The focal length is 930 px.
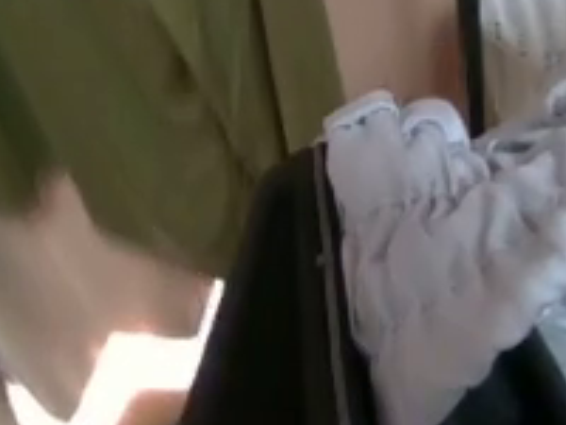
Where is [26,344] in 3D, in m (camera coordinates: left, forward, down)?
(0.299, 1.088, 0.154)

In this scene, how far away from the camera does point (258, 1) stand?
54.5 centimetres

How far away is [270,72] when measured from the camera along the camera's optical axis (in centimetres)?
58.5

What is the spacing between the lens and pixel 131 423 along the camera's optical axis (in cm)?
121.4

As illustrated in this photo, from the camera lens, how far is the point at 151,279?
45.38 inches

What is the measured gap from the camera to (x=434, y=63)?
3.843 feet

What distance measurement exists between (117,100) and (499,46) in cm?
41.1

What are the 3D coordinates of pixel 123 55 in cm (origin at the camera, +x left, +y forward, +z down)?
(11.1, 64.9, -10.9)

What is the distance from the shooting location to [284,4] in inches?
20.76

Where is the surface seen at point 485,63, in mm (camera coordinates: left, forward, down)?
(-206, 951, -152)

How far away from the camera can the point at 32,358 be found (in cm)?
110.6

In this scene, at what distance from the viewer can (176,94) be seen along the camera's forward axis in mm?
654

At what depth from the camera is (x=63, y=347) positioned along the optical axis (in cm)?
114.5
